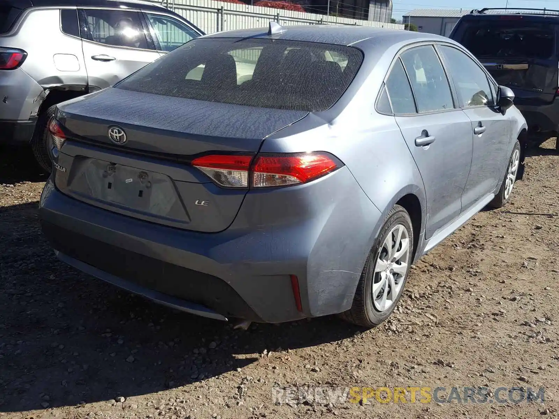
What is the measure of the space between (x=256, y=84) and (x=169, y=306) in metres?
1.26

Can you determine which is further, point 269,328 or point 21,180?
point 21,180

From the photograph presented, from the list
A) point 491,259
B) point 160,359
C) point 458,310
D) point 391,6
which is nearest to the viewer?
point 160,359

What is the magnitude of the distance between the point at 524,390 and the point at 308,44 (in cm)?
222

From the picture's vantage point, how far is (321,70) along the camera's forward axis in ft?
10.3

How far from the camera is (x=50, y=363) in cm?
287

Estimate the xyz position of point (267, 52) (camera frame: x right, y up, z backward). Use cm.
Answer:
(-7, 92, -339)

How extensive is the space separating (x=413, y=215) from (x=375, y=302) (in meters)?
0.61

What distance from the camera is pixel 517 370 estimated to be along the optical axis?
3.01 meters

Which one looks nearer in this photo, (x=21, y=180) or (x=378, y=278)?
(x=378, y=278)

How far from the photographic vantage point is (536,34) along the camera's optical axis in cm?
784

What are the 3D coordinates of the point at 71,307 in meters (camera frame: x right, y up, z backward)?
(-1.23, -0.58, -3.40)

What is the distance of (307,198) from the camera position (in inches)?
99.0

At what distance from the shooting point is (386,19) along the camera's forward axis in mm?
46594

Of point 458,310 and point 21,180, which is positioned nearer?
point 458,310

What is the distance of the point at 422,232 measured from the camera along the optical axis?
3512mm

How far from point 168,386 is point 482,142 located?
2882 millimetres

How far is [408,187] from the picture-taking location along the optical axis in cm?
315

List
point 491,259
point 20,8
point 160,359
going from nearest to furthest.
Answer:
point 160,359
point 491,259
point 20,8

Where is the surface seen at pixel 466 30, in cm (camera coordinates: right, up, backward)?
(269, 257, -830)

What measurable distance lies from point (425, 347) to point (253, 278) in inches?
47.7

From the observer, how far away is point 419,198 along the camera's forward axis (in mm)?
3334

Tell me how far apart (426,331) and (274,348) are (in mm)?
921
